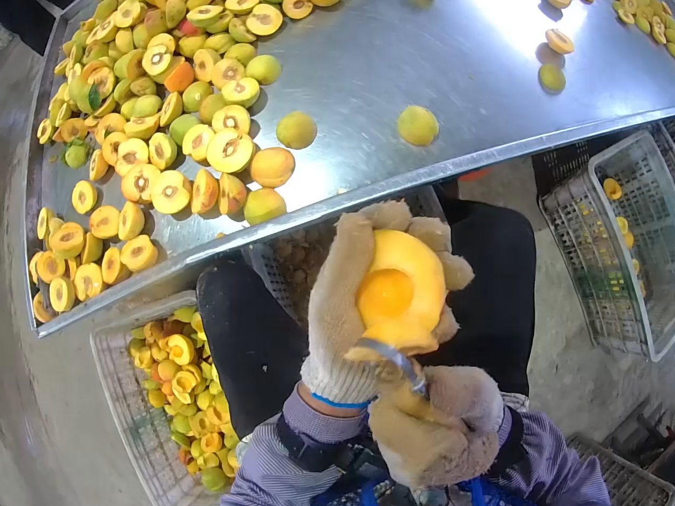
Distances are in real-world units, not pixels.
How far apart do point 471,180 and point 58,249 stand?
0.96 metres

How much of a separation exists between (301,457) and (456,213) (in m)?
0.46

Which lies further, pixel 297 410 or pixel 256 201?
pixel 256 201

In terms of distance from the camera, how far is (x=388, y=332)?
14.6 cm

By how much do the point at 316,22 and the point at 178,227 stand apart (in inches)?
17.53

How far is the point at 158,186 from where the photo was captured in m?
0.45

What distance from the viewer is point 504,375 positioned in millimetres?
405

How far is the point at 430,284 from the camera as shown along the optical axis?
0.18 metres

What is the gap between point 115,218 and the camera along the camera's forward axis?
465 mm

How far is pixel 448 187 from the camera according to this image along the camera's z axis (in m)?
0.83

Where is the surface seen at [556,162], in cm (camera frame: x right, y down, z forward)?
(63.8, -27.0, 78.3)

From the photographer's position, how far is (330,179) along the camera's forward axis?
0.47 m

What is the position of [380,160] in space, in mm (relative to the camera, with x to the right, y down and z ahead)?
(62, -134, 465)

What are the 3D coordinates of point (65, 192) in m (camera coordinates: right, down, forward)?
(-0.571, -0.135, 0.510)

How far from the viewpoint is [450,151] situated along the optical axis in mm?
457

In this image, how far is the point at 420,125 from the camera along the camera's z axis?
1.433 feet

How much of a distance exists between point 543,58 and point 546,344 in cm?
70.7

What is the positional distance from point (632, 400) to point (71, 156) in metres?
1.66

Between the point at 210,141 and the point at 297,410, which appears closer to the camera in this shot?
the point at 297,410

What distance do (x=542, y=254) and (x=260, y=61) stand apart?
81.7 cm
